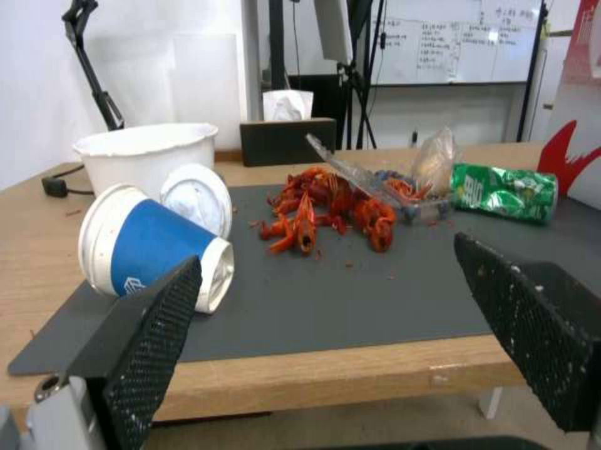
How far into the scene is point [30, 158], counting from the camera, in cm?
77.7 cm
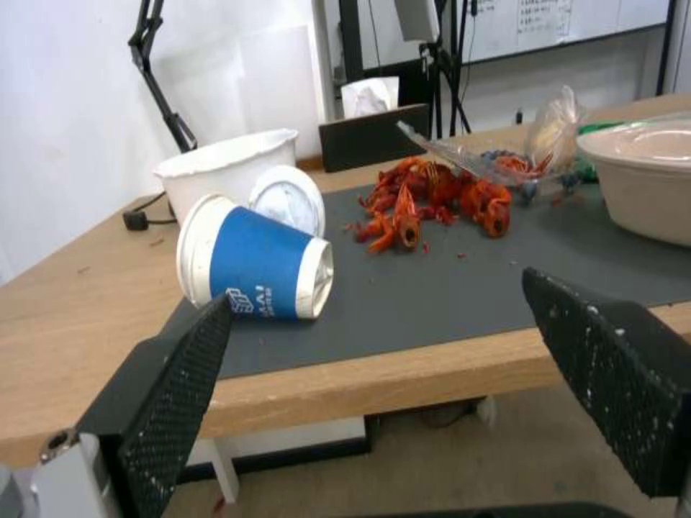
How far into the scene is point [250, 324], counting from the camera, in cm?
33.0 cm
